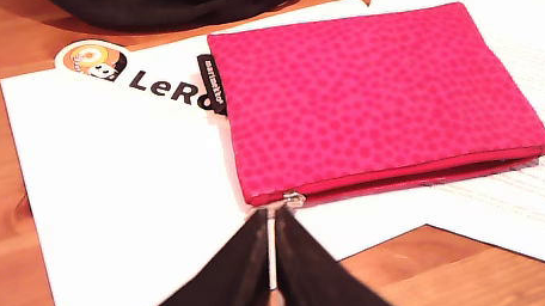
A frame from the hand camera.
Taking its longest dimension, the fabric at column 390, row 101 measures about 193 mm.
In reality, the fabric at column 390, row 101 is 122 mm wide.
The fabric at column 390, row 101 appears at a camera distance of 343 mm.
